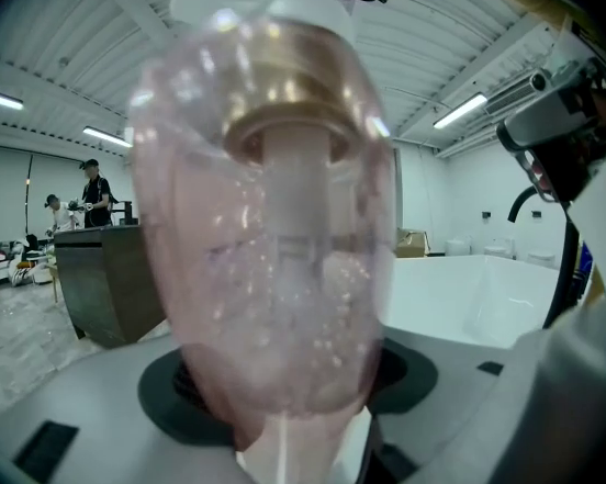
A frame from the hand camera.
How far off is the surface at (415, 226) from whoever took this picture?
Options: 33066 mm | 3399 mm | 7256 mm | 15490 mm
3399 mm
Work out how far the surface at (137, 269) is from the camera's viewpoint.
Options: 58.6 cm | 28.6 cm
58.6 cm
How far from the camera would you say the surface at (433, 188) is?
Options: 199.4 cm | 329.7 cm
329.7 cm
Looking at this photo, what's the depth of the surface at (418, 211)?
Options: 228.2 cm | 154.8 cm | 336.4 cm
336.4 cm
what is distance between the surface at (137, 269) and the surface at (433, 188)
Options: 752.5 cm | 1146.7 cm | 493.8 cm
493.8 cm
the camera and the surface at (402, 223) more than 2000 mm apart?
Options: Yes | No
Yes
